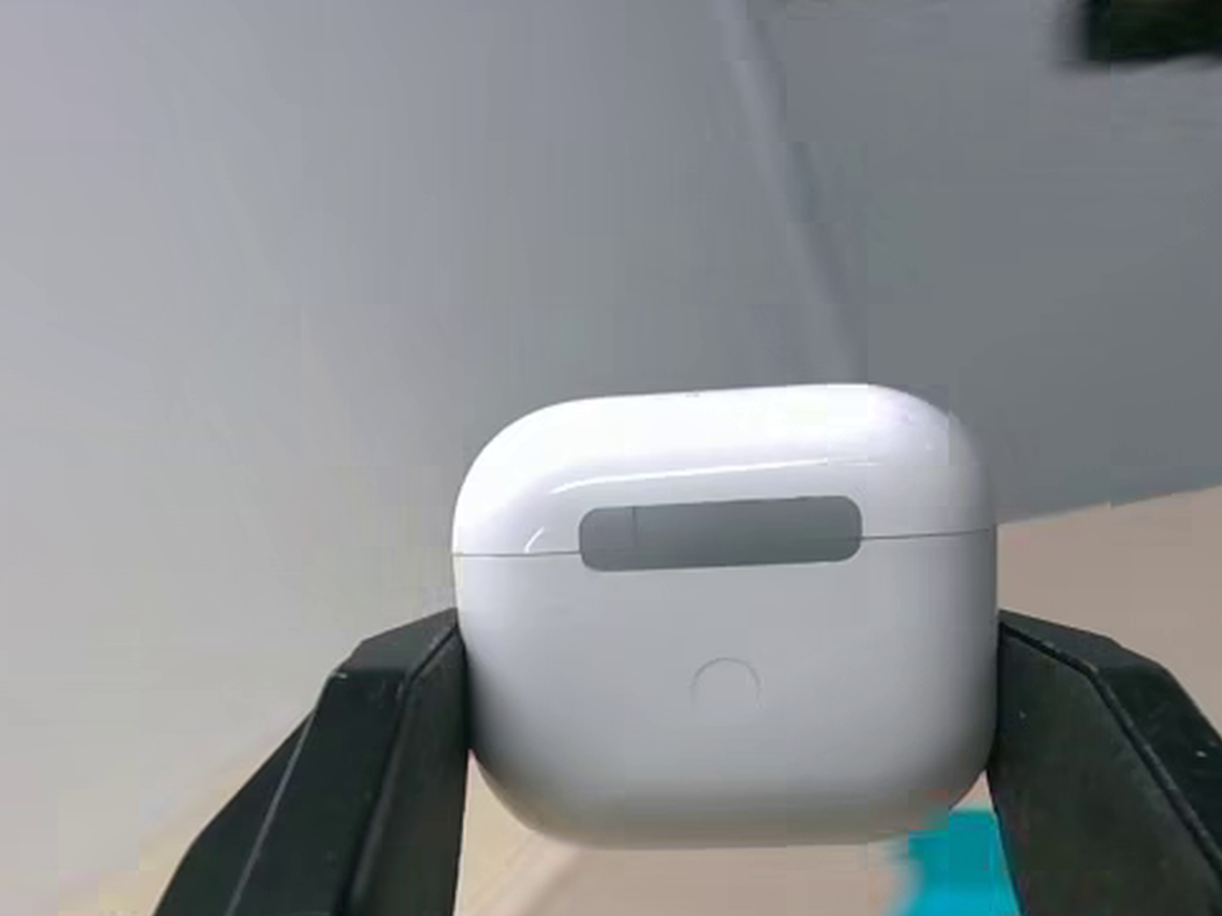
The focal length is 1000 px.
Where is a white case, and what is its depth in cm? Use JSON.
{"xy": [729, 593], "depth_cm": 8.8}
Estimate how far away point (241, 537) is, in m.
0.758
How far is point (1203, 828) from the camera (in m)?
0.062
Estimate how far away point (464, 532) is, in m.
0.090
